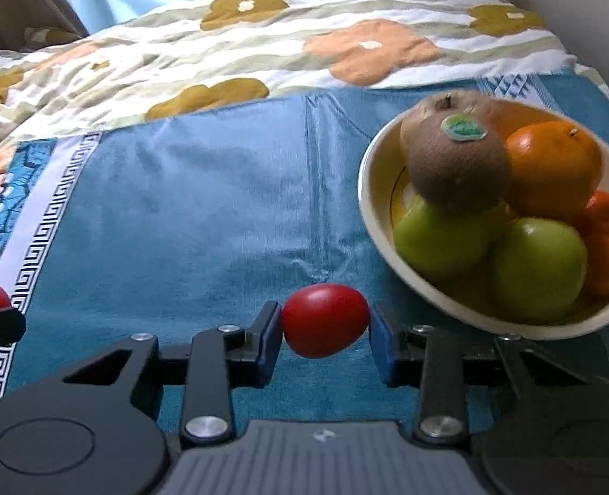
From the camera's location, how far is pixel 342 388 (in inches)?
7.75

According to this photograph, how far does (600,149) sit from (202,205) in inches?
12.04

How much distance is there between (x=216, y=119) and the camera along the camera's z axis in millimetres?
359

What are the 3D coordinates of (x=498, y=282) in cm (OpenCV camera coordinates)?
(9.6, 1.9, 18.2)

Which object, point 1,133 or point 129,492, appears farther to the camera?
point 1,133

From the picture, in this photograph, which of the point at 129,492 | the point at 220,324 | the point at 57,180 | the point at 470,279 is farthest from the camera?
the point at 57,180

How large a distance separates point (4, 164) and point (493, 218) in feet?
3.369

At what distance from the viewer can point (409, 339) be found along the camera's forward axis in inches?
4.09

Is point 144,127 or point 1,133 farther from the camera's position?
point 1,133

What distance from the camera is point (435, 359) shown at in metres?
0.082

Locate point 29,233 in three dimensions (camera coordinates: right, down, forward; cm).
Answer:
(-25.4, -0.8, 30.4)

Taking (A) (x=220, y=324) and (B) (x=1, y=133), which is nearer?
(A) (x=220, y=324)

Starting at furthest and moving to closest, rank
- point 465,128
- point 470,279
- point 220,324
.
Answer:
1. point 220,324
2. point 470,279
3. point 465,128

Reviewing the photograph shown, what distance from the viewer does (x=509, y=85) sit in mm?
334

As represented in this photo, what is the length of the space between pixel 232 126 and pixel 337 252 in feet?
0.571

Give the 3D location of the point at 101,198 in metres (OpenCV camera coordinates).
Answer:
(-0.178, -0.040, 0.316)

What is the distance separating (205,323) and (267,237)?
0.231ft

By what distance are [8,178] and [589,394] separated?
50.7 cm

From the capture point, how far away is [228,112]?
36.4cm

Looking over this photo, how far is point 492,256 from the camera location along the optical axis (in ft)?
0.611

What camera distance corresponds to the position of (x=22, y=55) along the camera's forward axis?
1.100 m

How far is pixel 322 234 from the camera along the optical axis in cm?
25.9

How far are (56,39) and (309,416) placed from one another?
1743 millimetres
